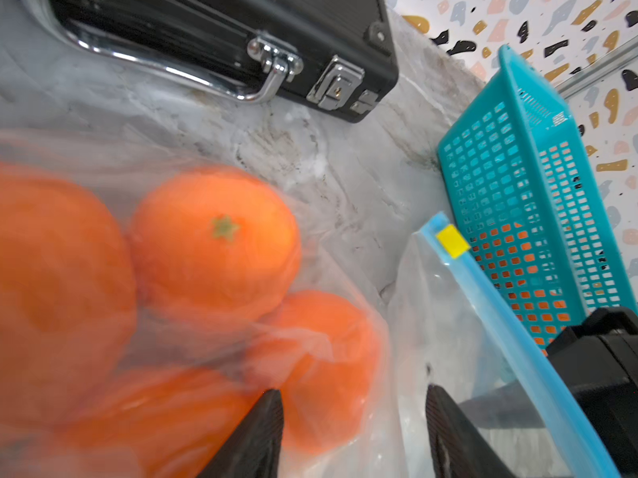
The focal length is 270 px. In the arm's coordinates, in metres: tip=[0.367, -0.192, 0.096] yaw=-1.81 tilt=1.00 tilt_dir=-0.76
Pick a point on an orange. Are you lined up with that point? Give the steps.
Orange: at (55, 276)
Spot straight below the gripper: (270, 382)
Offset right in the picture ≈ -0.091 m
Offset up in the picture ≈ 0.037 m
Picture right, in the arm's axes = (cos(yaw), sin(yaw)) = (cos(-1.81), sin(-1.81)) = (-0.237, -0.972)
Picture up, in the arm's axes = (-sin(yaw), cos(yaw)) = (0.972, -0.237)
Move = offset right * picture right + offset up * picture up = -0.091 * (-0.237, -0.972) + 0.037 * (0.972, -0.237) = (0.058, 0.080) m
New position = tip + move = (0.367, -0.192) + (0.058, 0.080) = (0.425, -0.112) m
Distance to move = sqrt(0.058^2 + 0.080^2) = 0.099 m
Lined up (within 0.02 m)? 0.099 >= 0.02, so no
